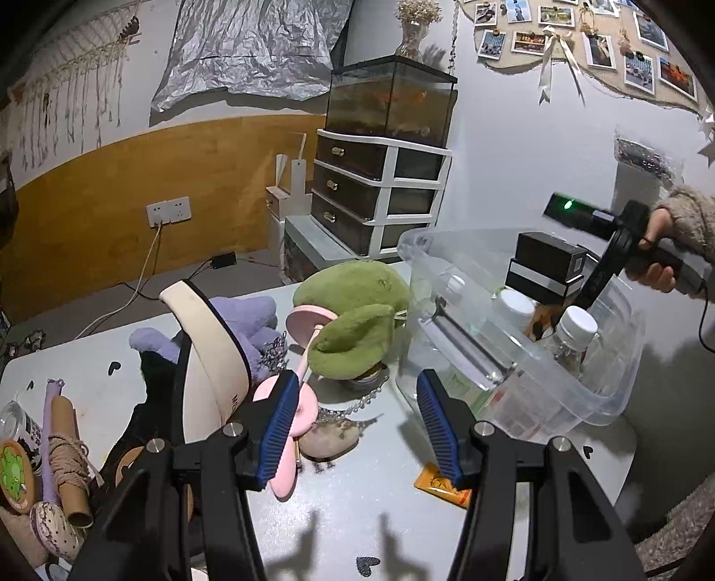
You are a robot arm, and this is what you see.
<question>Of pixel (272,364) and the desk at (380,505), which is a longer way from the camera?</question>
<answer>Pixel (272,364).</answer>
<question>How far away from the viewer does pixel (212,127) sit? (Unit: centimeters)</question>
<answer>About 68.5 cm.</answer>
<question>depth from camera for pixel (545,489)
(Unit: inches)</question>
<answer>About 1.9 in.</answer>
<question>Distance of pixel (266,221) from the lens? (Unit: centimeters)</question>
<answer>About 98.1 cm.</answer>
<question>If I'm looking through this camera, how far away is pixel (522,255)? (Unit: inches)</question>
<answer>About 14.5 in.</answer>
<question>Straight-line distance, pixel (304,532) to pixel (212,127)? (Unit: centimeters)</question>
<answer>About 105.0 cm.</answer>
